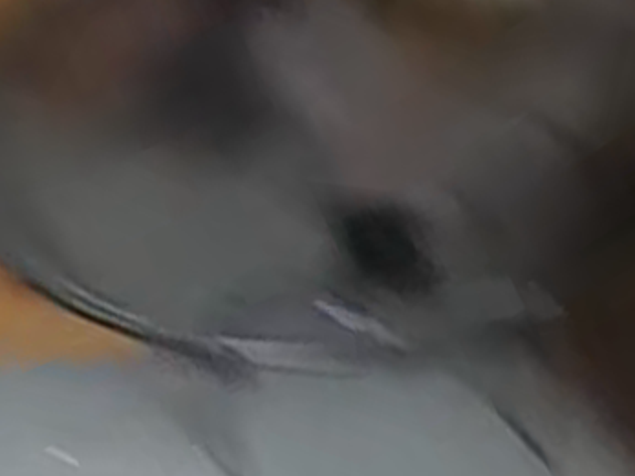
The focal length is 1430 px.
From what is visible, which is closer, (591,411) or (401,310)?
(401,310)

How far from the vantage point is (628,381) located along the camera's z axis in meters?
0.713

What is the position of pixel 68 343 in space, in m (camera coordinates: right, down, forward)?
(-0.135, 0.057, 0.779)

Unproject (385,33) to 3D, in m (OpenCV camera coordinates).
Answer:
(0.024, -0.074, 0.512)

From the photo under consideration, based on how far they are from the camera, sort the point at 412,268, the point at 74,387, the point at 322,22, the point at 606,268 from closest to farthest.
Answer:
the point at 322,22 → the point at 412,268 → the point at 606,268 → the point at 74,387

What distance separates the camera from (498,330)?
0.711 metres

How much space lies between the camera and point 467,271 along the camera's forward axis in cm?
62.7

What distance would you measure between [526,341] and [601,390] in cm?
4.6

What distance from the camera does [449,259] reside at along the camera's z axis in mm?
615

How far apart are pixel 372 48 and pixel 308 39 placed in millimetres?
25

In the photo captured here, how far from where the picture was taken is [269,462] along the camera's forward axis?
71.1 centimetres

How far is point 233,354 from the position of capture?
0.723 meters

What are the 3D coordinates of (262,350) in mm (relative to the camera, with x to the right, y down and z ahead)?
(-28, 57, 721)

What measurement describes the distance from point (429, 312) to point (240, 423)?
0.133 meters

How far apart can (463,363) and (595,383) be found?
2.61 inches

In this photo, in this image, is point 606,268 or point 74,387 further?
point 74,387

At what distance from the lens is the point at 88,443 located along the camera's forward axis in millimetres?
752

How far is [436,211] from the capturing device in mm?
582

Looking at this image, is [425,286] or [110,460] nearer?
[425,286]

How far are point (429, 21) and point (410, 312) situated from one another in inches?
6.79

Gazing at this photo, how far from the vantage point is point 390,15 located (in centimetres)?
50.4

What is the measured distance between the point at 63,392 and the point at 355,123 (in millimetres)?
291

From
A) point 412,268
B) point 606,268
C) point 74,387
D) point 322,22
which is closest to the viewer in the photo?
point 322,22
